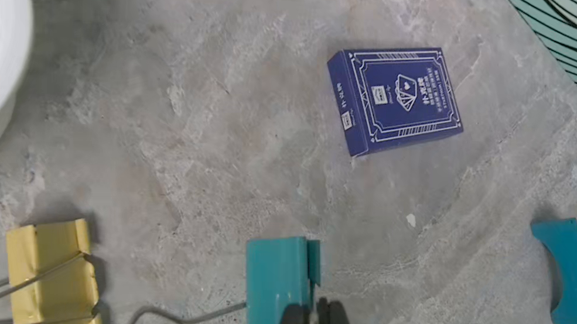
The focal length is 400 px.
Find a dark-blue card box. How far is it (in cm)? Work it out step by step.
Position in the image: (396, 102)
Opposite edges: (385, 49), (406, 144)
Size in pixels = √((406 - 385)² + (144 - 49)²) = 97 px
Real size ≈ 6.2 cm
Distance = focal length · real size / size in pixels = 400 · 6.2 / 97 = 25.6 cm
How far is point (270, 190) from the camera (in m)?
0.216
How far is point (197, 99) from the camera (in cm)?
20.7
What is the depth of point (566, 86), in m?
0.439
